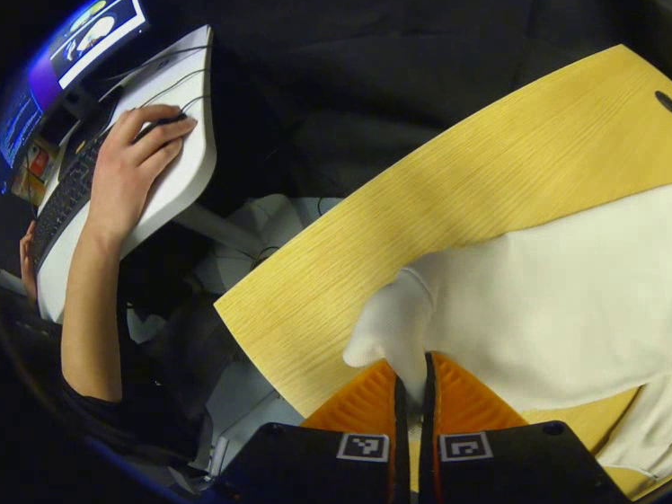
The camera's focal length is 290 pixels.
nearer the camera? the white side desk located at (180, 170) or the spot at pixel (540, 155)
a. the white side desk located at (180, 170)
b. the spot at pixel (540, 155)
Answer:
b. the spot at pixel (540, 155)
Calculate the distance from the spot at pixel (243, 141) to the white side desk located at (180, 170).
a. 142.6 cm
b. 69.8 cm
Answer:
b. 69.8 cm
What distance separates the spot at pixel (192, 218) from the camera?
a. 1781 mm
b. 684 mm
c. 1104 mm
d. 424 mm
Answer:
b. 684 mm
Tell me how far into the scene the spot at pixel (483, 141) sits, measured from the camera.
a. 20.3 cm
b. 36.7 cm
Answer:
a. 20.3 cm
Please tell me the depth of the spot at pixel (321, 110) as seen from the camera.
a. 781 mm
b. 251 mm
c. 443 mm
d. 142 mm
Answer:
a. 781 mm
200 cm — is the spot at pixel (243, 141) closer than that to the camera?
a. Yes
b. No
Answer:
a. Yes
